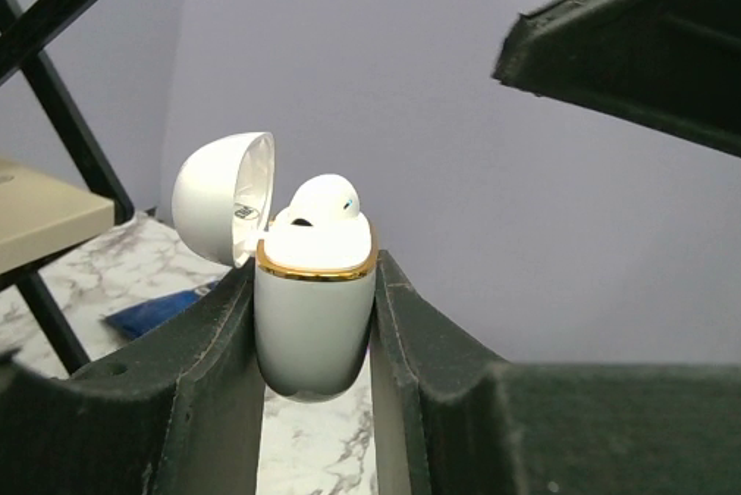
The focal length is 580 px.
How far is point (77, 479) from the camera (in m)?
0.046
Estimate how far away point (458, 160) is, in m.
0.746
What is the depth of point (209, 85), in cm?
89.0
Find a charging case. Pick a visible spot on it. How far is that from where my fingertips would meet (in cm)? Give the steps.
Where the fingertips would meet: at (319, 264), depth ≈ 14.9 cm
Charging case: at (316, 272), depth ≈ 10.8 cm
Ahead = object depth - fingertip depth = 10.8 - 14.9 = -4.1 cm
Right of the fingertips ≈ 0.1 cm
Down from the fingertips ≈ -0.4 cm
Distance = sqrt(ahead^2 + right^2 + down^2) = sqrt((-4.1)^2 + 0.1^2 + (-0.4)^2) = 4.1 cm
